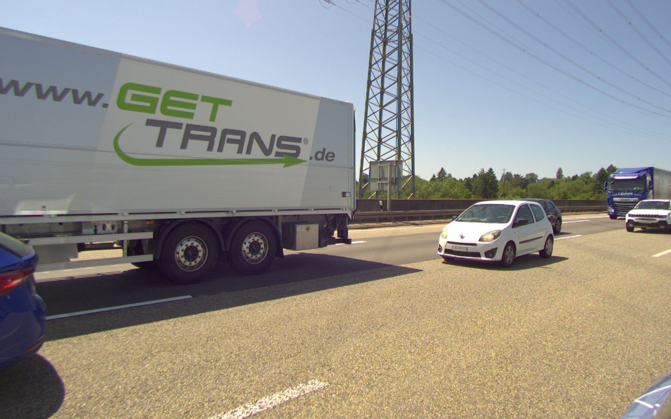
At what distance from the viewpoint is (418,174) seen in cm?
6244

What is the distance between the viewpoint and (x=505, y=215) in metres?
10.1

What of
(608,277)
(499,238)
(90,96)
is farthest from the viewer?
(499,238)

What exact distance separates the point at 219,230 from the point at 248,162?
56.1 inches

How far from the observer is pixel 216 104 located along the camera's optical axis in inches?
286

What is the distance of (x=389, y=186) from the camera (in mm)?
24061

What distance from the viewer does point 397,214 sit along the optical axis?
23.2 metres

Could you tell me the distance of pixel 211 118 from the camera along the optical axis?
23.6 feet

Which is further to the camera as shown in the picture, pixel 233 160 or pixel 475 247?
pixel 475 247

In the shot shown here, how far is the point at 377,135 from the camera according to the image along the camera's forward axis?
6504 cm

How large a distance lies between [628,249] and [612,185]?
78.1 feet

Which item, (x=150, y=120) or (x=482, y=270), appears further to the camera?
(x=482, y=270)

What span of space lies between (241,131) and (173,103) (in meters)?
1.32

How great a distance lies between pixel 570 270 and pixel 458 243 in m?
2.26

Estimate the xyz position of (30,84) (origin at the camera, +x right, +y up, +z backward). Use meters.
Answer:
(-4.15, 1.64, -5.38)

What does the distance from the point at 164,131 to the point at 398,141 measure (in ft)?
175

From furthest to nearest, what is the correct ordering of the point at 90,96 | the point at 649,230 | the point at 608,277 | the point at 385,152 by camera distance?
the point at 385,152 → the point at 649,230 → the point at 608,277 → the point at 90,96

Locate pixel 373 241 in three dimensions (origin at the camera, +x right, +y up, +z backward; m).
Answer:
(1.28, -1.08, -14.23)

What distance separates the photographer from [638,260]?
410 inches

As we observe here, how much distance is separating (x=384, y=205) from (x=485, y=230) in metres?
15.0

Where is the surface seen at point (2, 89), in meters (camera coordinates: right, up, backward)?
(-4.36, 1.51, -5.16)

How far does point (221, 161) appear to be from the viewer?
7.31 m
